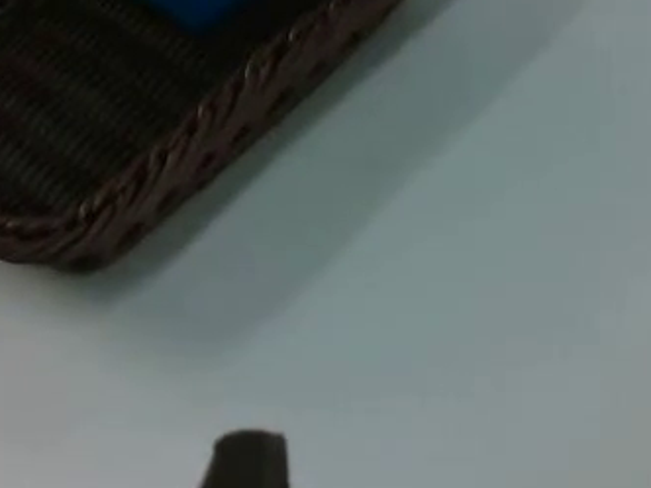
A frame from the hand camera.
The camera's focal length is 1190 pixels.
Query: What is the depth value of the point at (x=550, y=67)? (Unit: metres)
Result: about 0.540 m
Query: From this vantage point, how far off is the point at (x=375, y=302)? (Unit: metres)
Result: about 0.461 m
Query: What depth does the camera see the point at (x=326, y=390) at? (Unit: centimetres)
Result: about 43.7 cm
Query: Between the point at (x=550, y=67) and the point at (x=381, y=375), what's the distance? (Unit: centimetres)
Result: about 18.0 cm
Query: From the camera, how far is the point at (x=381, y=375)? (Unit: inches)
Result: about 17.4 in
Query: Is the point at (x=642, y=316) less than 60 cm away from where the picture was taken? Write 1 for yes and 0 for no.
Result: 1
